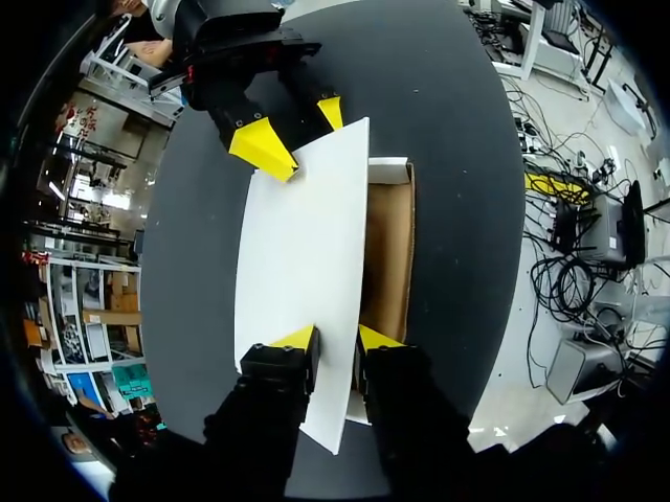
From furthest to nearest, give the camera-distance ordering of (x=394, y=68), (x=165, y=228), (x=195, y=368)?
1. (x=165, y=228)
2. (x=195, y=368)
3. (x=394, y=68)

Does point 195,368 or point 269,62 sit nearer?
point 269,62

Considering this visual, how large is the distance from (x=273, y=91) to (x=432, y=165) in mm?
252

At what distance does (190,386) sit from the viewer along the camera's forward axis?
27.8cm

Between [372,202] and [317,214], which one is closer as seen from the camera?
[317,214]

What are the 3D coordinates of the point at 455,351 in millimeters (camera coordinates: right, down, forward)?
(96, 85, 144)

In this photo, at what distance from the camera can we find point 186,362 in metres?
0.280

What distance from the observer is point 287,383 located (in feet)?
0.209

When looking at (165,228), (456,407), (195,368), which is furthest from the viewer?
(165,228)

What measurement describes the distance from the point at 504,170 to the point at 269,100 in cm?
30.1

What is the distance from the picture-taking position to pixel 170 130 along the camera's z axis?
2.267m

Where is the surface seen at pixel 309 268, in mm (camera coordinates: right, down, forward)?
(-14, 12, 114)

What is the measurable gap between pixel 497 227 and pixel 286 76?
0.194 metres

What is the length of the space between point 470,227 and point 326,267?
0.400ft

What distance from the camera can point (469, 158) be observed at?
154mm

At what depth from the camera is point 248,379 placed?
0.064m

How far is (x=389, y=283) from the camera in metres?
0.164

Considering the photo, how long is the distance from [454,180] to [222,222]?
0.265 m

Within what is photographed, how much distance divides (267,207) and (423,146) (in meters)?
0.142

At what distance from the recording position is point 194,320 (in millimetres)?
271

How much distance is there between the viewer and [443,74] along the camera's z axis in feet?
0.545

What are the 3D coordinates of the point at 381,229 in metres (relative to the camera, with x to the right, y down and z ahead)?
(0.034, -0.012, 0.167)

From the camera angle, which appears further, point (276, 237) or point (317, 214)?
point (276, 237)
